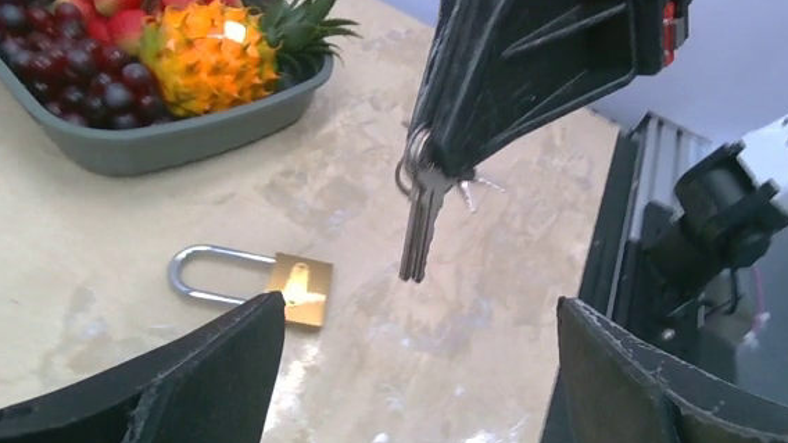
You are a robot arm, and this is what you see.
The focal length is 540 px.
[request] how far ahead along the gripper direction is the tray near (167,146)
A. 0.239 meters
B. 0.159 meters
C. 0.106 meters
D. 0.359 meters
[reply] A.
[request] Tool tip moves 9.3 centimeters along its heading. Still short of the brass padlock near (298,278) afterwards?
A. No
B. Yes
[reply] B.
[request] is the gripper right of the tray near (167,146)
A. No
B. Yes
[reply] B.
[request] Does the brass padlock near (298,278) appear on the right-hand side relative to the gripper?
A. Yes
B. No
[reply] B.
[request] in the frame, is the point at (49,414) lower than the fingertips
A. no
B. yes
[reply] B.
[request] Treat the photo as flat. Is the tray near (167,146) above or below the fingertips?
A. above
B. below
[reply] A.
